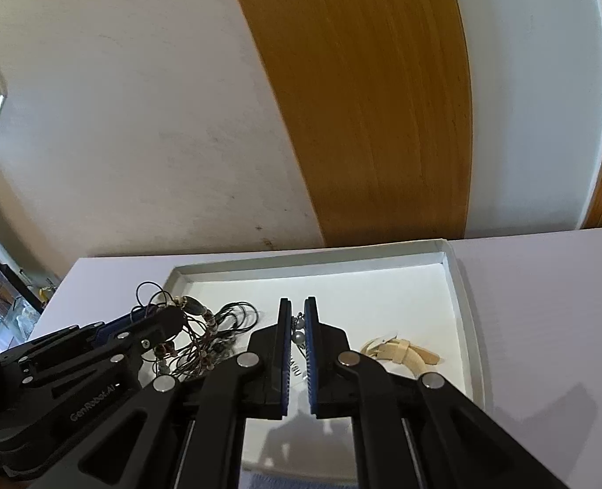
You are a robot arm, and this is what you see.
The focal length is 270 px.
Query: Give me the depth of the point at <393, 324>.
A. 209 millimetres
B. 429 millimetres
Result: A
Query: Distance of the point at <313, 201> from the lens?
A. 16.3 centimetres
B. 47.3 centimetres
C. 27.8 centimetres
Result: C
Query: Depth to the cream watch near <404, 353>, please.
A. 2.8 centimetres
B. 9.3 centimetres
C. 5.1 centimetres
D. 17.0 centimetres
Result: D
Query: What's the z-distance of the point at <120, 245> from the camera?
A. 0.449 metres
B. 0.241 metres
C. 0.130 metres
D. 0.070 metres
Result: A
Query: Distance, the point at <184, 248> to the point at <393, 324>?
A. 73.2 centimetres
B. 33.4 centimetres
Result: B
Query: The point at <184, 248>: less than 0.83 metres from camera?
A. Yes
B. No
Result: A
